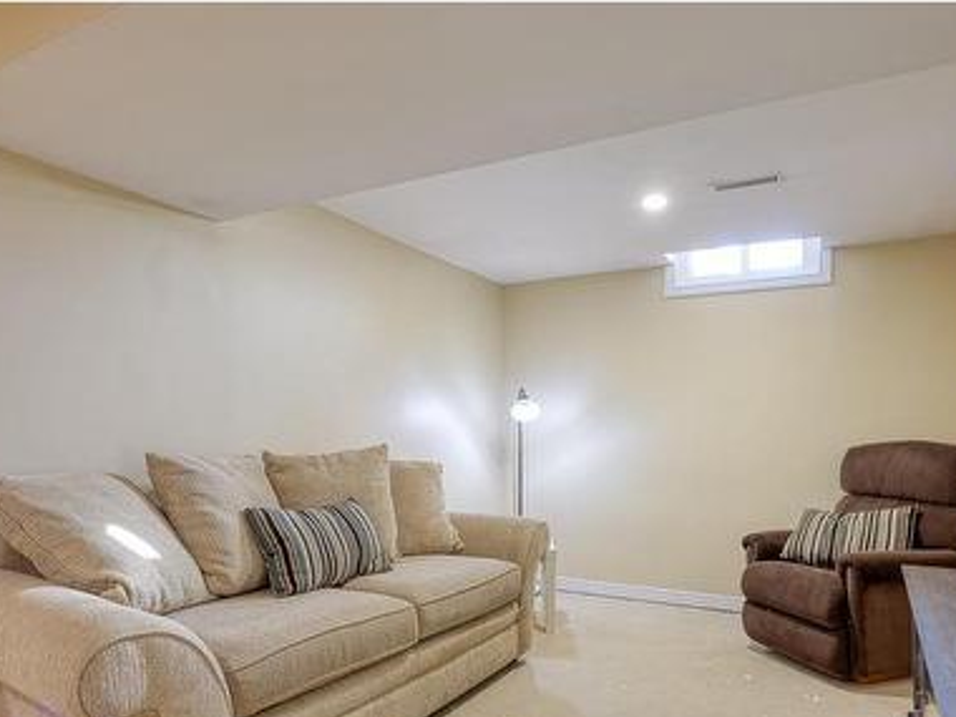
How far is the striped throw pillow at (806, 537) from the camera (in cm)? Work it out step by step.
Edge pixels: (814, 508), (805, 564)
True span ≈ 28.4 cm
Span in pixels = sqrt((814 - 805)^2 + (564 - 508)^2) = 57 px
Focal length ≈ 640 px
Distance = focal length * true span / span in pixels = 640 * 28.4 / 57 = 318.9 cm
